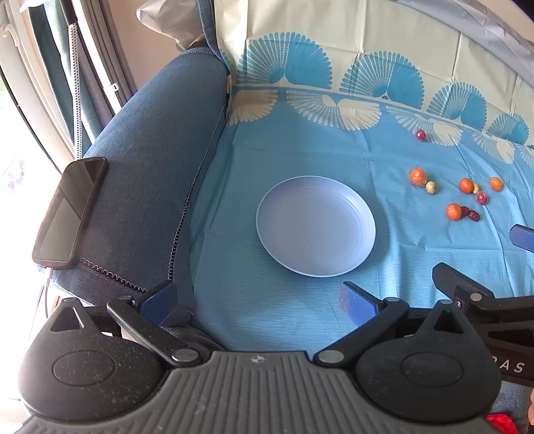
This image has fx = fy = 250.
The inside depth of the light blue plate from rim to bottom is 1.8 cm.
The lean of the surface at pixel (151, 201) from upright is 27°.
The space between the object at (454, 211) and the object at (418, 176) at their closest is 7.0 cm.
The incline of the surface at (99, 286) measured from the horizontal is 40°.
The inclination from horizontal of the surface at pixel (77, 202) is 9°.
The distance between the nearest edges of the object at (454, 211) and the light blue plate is 18.9 cm.
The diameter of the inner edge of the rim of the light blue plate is 18.3 cm.
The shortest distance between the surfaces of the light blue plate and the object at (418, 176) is 14.9 cm.
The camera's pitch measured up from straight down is 35°.
